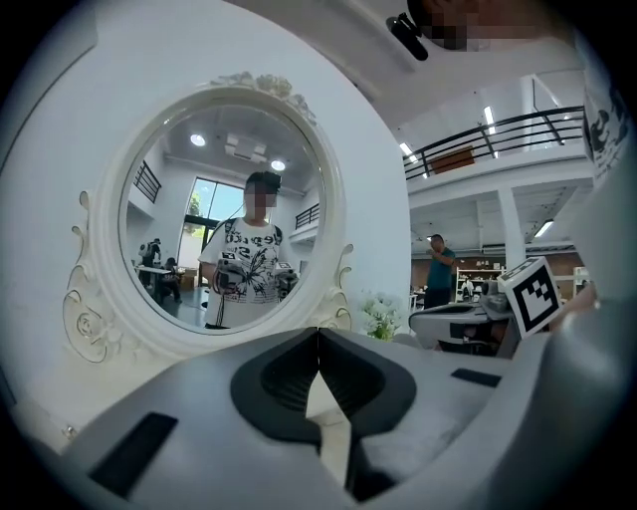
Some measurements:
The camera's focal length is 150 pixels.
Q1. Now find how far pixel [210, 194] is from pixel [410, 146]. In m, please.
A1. Measured in 3D, the distance from pixel [410, 146] to pixel [210, 194] is 5.32 m.

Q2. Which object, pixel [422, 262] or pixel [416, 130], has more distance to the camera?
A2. Between pixel [422, 262] and pixel [416, 130], the one lying at greater depth is pixel [422, 262].

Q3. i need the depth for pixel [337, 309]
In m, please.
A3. From the lens, pixel [337, 309] is about 0.38 m away.

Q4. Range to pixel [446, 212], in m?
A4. In camera coordinates, pixel [446, 212] has a depth of 2.47 m.

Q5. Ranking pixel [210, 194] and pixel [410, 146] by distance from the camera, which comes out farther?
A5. Between pixel [210, 194] and pixel [410, 146], the more distant from the lens is pixel [410, 146].

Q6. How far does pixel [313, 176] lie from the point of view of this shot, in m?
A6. In this image, the depth of pixel [313, 176] is roughly 0.38 m.

